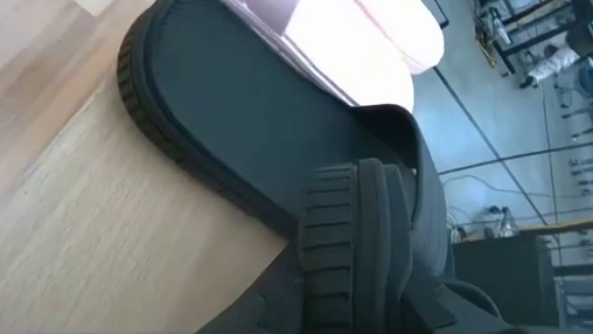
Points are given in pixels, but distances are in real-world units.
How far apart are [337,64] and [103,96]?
0.195 meters

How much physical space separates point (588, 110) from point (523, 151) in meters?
1.628

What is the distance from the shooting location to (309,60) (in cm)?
21.8

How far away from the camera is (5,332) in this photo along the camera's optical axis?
0.227 m

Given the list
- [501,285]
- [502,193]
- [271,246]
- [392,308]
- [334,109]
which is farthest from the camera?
[502,193]

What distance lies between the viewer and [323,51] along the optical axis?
229 mm

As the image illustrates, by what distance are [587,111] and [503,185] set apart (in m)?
2.490

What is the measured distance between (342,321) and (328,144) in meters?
0.148

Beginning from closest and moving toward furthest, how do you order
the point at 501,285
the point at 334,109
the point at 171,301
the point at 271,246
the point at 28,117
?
the point at 334,109 → the point at 28,117 → the point at 171,301 → the point at 271,246 → the point at 501,285

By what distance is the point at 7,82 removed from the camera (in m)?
0.264

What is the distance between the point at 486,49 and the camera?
3.837 m

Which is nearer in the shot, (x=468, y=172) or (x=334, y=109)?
(x=334, y=109)

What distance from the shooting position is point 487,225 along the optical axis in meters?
2.768

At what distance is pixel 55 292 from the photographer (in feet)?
0.822

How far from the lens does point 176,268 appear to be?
31.2 cm

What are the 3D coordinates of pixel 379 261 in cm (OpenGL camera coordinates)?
(1.8, -2.0, -7.9)

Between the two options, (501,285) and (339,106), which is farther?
(501,285)

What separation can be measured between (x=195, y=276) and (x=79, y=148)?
0.137 m

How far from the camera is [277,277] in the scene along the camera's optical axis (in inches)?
3.08

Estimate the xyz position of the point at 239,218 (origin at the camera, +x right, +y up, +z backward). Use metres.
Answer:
(-0.055, -0.051, -0.369)

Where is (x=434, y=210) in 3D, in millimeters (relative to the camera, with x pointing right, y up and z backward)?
(76, -24, -205)

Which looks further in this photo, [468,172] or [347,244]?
[468,172]

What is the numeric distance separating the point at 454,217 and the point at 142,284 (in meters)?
2.572
